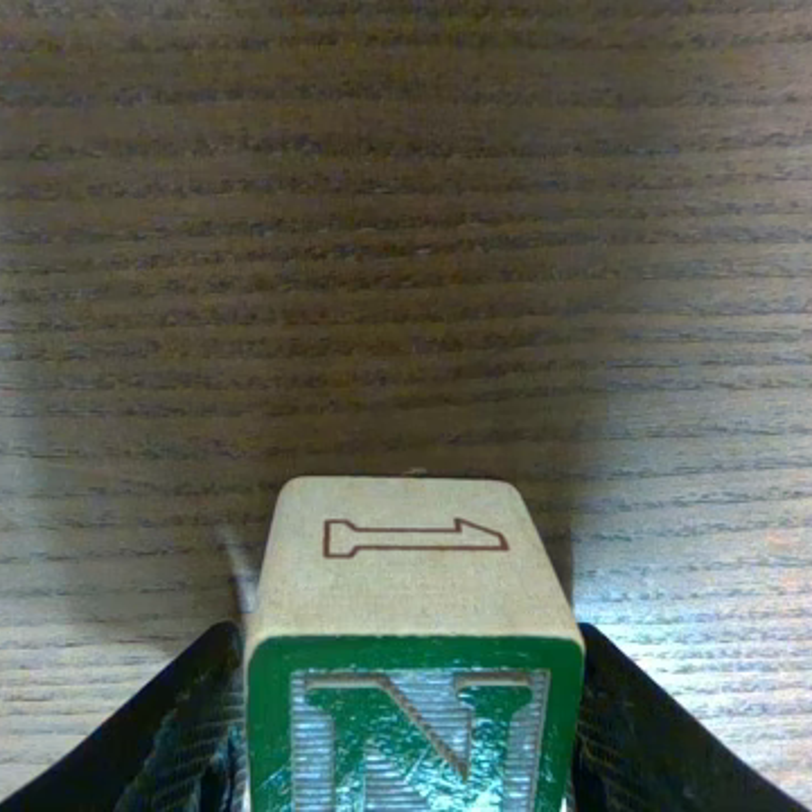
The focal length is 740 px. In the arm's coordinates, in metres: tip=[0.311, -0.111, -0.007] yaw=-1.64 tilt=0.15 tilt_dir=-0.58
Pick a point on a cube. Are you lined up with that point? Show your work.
Cube: pixel (413, 643)
Where the gripper would land: (386, 646)
Gap right in the picture ≈ 0.000 m
Gap up in the picture ≈ 0.022 m
Picture right, in the arm's axes = (cos(yaw), sin(yaw)) = (cos(-1.64), sin(-1.64)) = (-0.069, -0.998)
Picture up, in the arm's axes = (-sin(yaw), cos(yaw)) = (0.998, -0.069)
Move = gap right * picture right + gap up * picture up = 0.000 * (-0.069, -0.998) + 0.022 * (0.998, -0.069) = (0.022, -0.002) m
New position = tip + move = (0.311, -0.111) + (0.022, -0.002) = (0.333, -0.113) m
Length of the move = sqrt(0.022^2 + (-0.002)^2) = 0.022 m
Lined up (within 0.02 m)? 0.022 >= 0.02, so no
